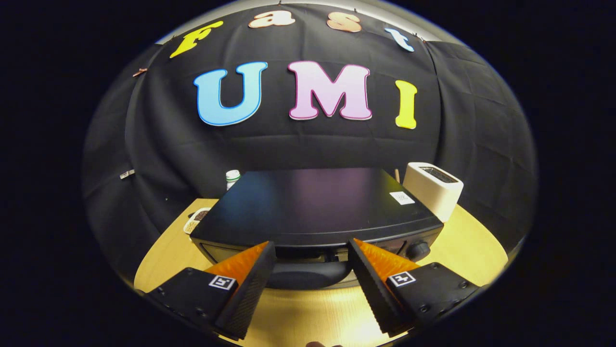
point (233, 137) distance to camera (cm) = 56.6
point (333, 73) camera range (cm) = 52.3
point (312, 145) distance to camera (cm) = 63.9
point (370, 88) z-depth (cm) = 57.3
true distance point (370, 88) to point (182, 187) (cm) = 101.9
straight-line distance point (333, 73) to point (182, 130) (cm) = 71.4
point (182, 187) z distance from camera (cm) = 55.2
